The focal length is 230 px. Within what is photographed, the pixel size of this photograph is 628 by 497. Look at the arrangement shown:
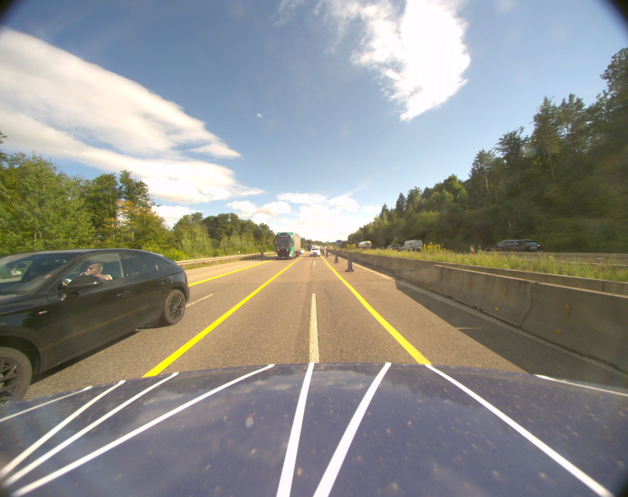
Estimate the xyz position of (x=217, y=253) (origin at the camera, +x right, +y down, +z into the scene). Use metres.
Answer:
(-19.62, 1.06, 46.24)

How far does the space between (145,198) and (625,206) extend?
10074 centimetres

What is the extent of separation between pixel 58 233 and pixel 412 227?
63075 millimetres

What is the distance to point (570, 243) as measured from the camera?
921 inches

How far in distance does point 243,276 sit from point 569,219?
4433 centimetres

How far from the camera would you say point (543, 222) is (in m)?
28.9

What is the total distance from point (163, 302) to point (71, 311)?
1.69 meters

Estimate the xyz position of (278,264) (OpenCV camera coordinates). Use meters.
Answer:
(-3.45, 1.65, 22.48)

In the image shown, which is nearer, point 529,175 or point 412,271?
point 412,271

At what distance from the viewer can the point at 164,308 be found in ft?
14.7

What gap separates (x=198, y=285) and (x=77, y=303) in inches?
345

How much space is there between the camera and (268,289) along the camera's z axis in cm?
915

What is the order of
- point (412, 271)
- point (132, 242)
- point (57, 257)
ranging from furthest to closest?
point (132, 242) → point (57, 257) → point (412, 271)

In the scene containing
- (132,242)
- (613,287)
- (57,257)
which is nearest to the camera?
(613,287)

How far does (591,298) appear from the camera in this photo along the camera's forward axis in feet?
13.0

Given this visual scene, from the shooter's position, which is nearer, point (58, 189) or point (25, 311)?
point (25, 311)

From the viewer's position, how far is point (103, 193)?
61.0 m

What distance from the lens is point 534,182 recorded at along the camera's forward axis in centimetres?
5977

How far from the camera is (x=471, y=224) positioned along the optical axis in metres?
39.7

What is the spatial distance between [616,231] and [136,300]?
131ft

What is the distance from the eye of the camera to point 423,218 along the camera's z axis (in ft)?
193

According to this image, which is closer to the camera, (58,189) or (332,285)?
(332,285)

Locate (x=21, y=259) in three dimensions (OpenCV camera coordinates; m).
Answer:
(-22.24, 0.82, 17.08)
